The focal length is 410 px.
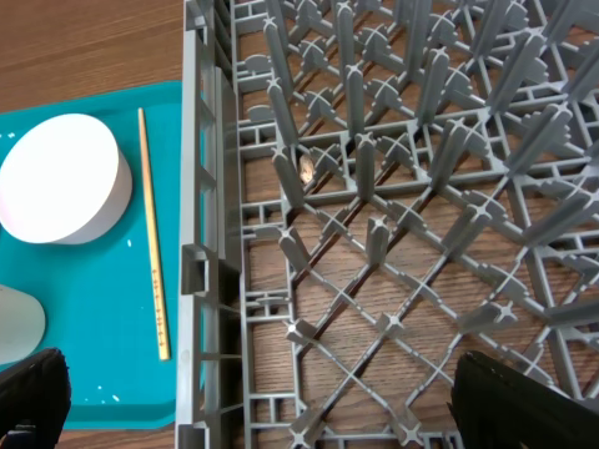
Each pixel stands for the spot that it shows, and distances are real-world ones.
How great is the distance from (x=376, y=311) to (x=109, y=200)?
0.758 ft

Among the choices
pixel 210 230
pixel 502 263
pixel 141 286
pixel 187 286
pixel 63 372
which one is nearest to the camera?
pixel 63 372

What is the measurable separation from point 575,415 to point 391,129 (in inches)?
11.11

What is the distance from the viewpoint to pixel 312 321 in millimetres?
303

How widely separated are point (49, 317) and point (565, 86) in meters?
0.449

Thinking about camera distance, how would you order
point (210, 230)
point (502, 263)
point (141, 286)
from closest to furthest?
point (210, 230) < point (502, 263) < point (141, 286)

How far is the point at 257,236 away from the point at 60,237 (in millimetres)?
160

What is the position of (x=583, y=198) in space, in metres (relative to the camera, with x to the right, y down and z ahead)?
(0.143, -0.013, 0.219)

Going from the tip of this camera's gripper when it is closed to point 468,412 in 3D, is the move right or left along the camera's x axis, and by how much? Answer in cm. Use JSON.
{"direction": "right", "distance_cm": 4.7}

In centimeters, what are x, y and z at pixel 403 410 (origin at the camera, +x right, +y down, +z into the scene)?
(5.8, 10.4, 23.3)

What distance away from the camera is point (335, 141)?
0.337 metres

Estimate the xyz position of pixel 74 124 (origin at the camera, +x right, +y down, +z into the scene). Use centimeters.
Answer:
(-20.1, -9.0, 34.2)

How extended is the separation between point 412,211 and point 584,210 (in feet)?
0.312

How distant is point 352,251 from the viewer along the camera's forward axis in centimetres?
31.6

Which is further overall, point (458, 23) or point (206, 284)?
point (458, 23)

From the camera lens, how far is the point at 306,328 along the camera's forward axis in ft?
0.790

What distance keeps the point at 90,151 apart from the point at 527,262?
1.159 feet

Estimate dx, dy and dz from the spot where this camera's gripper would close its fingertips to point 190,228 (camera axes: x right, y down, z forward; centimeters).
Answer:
(-5.5, -3.2, 13.8)

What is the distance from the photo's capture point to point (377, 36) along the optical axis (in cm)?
33.7

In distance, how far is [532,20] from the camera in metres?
0.342

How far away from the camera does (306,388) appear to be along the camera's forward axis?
287mm

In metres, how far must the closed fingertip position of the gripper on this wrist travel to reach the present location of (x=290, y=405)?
0.209

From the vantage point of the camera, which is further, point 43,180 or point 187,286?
point 43,180

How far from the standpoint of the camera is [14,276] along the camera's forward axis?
1.161 feet

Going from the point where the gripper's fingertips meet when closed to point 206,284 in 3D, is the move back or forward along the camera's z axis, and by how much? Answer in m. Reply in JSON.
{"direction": "forward", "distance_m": 0.148}

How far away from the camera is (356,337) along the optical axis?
11.66 inches

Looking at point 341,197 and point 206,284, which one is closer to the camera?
point 206,284
